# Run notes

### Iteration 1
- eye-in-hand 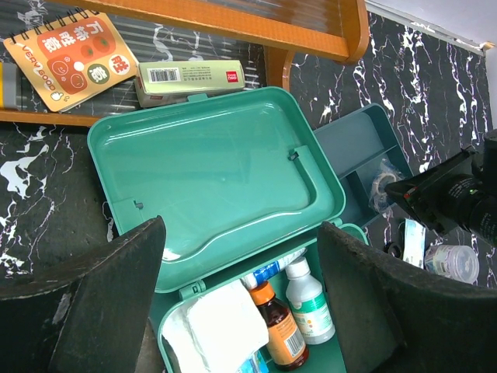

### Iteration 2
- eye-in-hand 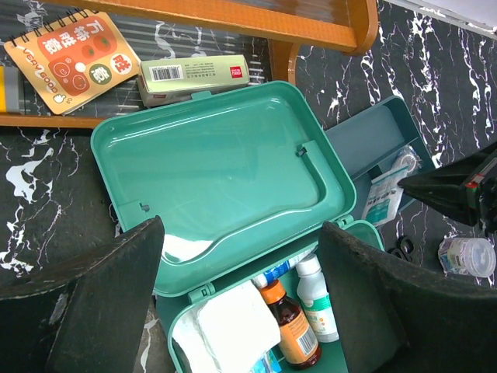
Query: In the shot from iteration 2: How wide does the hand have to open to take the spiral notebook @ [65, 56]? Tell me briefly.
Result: Around 10.6 cm, I'd say.
